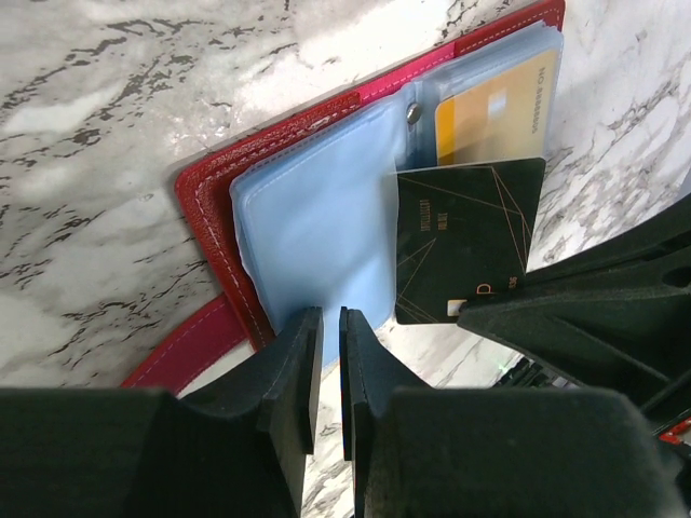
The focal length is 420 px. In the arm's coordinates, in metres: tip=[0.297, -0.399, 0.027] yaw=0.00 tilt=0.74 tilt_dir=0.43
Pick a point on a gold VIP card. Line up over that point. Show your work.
Gold VIP card: pixel (495, 121)
Where the gripper would land: (323, 312)
Error right in the image ~ 0.067 m
Error up in the image ~ 0.058 m
Image right, in the arm's axes = (cos(yaw), sin(yaw)) = (cos(0.00), sin(0.00)) = (1.000, 0.000)
Image up, in the arm's axes = (-sin(yaw), cos(yaw)) = (0.000, 1.000)
Move = error right * image right + error up * image up = 0.067 * (1.000, 0.000) + 0.058 * (0.000, 1.000) = (0.067, 0.058) m
Target = tip + move = (0.297, -0.399) + (0.067, 0.058) = (0.364, -0.341) m
Length of the move = sqrt(0.067**2 + 0.058**2) = 0.089 m
Lined up before moving (within 0.02 m)? 0.089 >= 0.02, so no
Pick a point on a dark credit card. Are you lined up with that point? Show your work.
Dark credit card: pixel (466, 216)
Where the gripper would land: (323, 312)
Error right in the image ~ 0.057 m
Error up in the image ~ 0.025 m
Image right, in the arm's axes = (cos(yaw), sin(yaw)) = (cos(0.00), sin(0.00)) = (1.000, 0.000)
Image up, in the arm's axes = (-sin(yaw), cos(yaw)) = (0.000, 1.000)
Move = error right * image right + error up * image up = 0.057 * (1.000, 0.000) + 0.025 * (0.000, 1.000) = (0.057, 0.025) m
Target = tip + move = (0.297, -0.399) + (0.057, 0.025) = (0.354, -0.374) m
Length of the move = sqrt(0.057**2 + 0.025**2) = 0.062 m
Lined up (within 0.02 m)? 0.062 >= 0.02, so no
